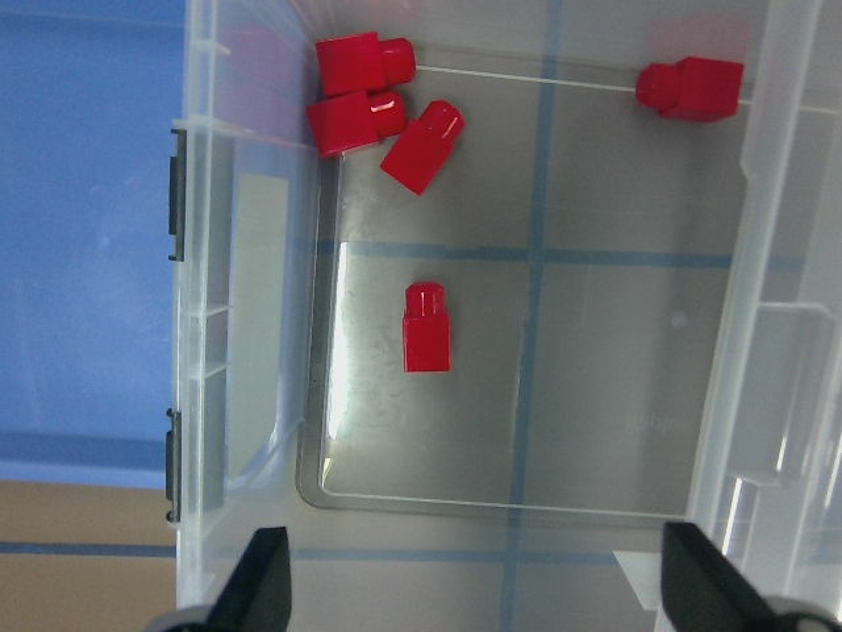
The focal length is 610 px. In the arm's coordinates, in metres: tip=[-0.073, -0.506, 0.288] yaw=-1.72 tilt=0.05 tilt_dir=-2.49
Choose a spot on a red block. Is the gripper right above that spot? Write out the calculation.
Red block: at (697, 88)
Going straight down, the gripper lands at: (432, 351)
Gap right in the image ≈ 0.167 m
Gap up in the image ≈ 0.162 m
Image right, in the arm's axes = (cos(yaw), sin(yaw)) = (cos(-1.72), sin(-1.72)) = (-0.149, -0.989)
Image up, in the arm's axes = (-sin(yaw), cos(yaw)) = (0.989, -0.149)
Move = gap right * image right + gap up * image up = 0.167 * (-0.149, -0.989) + 0.162 * (0.989, -0.149) = (0.135, -0.189) m
Goal = tip + move = (-0.073, -0.506) + (0.135, -0.189) = (0.062, -0.695) m
Distance to move = sqrt(0.135^2 + (-0.189)^2) = 0.232 m
Lined up (within 0.02 m)? 0.232 >= 0.02, so no
